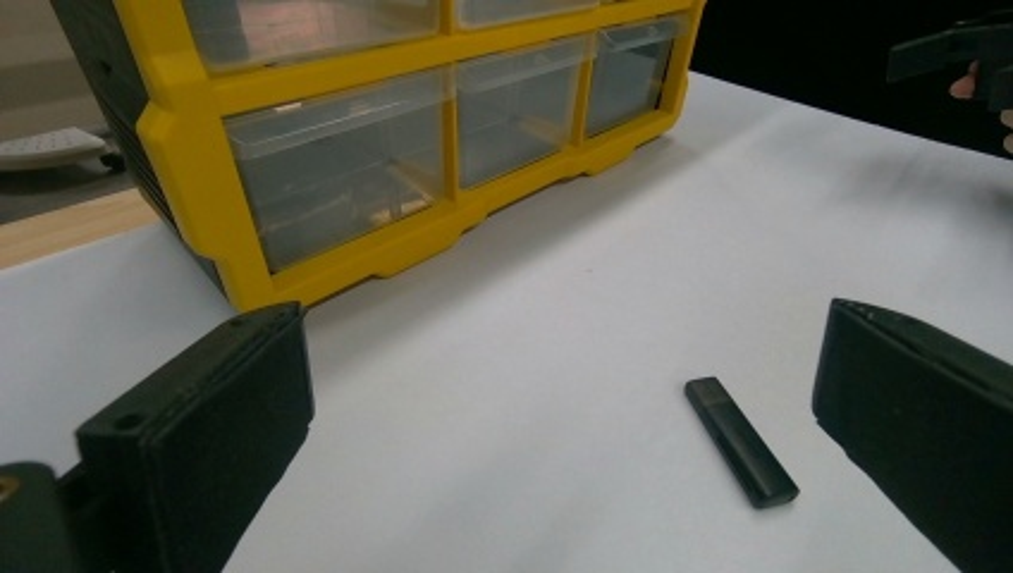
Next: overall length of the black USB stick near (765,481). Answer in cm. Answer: about 6.0 cm
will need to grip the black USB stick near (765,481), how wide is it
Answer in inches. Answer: about 0.7 in
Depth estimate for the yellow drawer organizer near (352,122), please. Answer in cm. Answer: about 23.2 cm
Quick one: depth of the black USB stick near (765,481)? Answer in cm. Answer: about 20.2 cm
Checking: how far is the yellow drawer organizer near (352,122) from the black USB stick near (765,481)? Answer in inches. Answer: about 9.0 in
